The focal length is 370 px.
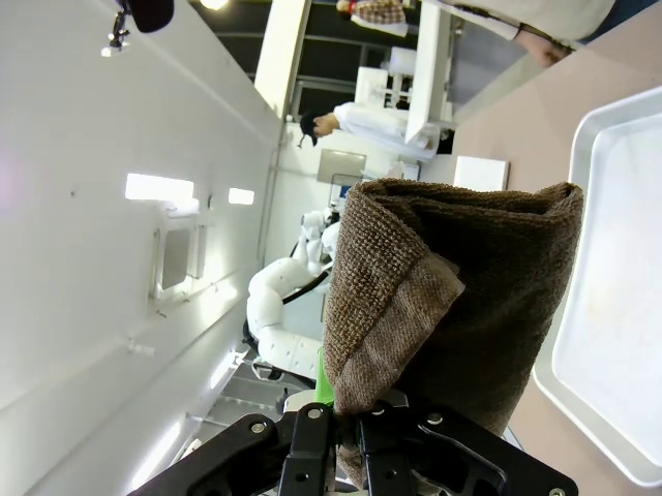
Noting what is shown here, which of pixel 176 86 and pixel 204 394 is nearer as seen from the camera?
pixel 176 86

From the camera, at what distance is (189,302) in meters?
3.491

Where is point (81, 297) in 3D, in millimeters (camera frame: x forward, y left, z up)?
(1909, 1491, -249)

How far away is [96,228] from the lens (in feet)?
6.594

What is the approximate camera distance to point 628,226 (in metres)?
0.322

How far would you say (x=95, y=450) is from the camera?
198.5 centimetres

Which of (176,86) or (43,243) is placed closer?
(43,243)

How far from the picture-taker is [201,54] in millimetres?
2884

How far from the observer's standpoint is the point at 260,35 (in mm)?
5477

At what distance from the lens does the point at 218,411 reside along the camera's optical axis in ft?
13.560

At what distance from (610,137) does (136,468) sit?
3.476 meters

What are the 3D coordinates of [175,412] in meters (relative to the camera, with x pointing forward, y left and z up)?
(3.262, 1.518, -1.537)

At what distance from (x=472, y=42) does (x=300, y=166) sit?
3.302m

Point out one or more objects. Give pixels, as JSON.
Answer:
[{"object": "folded brown cloth", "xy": [455, 300]}]

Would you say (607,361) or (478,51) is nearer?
(607,361)

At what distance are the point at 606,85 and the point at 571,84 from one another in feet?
0.329

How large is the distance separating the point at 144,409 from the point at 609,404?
322.1cm

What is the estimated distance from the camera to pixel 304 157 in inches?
235.59
